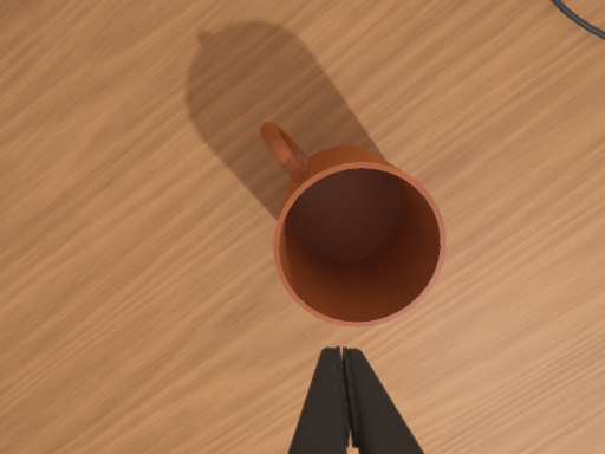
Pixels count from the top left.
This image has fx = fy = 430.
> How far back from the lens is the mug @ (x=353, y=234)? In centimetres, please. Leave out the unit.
32.6
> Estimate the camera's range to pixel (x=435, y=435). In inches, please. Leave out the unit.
14.8
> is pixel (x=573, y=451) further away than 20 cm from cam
yep
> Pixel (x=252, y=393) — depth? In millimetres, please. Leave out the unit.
367
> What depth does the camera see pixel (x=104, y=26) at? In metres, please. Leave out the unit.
0.295
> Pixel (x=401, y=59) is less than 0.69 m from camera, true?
yep
